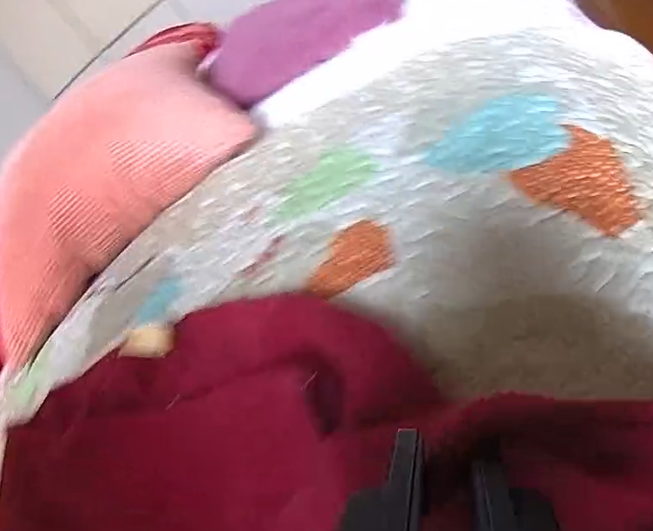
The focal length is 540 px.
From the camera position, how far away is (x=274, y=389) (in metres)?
0.264

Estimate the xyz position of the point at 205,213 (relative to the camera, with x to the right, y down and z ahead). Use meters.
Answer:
(-0.122, -0.053, 0.524)

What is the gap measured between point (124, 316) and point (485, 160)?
35.6 centimetres

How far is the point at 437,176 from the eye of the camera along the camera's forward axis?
331 mm

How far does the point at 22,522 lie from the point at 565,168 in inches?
17.69

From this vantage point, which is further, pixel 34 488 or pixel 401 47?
pixel 401 47

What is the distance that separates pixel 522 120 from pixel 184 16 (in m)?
1.944

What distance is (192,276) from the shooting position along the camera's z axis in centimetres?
45.1

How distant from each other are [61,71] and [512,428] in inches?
98.83

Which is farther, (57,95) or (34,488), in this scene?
(57,95)

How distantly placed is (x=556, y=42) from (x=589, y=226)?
0.249 m

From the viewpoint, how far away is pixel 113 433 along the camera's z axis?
0.334m

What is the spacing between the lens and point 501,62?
1.291 feet

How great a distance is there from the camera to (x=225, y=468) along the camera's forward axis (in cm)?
25.7

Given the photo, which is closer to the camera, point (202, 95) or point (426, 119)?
point (426, 119)

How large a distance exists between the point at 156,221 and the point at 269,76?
247 millimetres

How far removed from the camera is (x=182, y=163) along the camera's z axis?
21.74 inches

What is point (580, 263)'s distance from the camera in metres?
0.224

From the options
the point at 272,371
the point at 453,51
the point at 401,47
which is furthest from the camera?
the point at 401,47

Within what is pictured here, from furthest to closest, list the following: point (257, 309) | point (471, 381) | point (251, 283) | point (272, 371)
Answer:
1. point (251, 283)
2. point (257, 309)
3. point (272, 371)
4. point (471, 381)

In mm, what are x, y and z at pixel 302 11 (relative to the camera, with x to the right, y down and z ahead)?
(-51, -384, 753)

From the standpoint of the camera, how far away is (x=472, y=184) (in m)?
0.306

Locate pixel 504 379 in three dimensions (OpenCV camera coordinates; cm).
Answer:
(7.2, 4.7, 20.7)
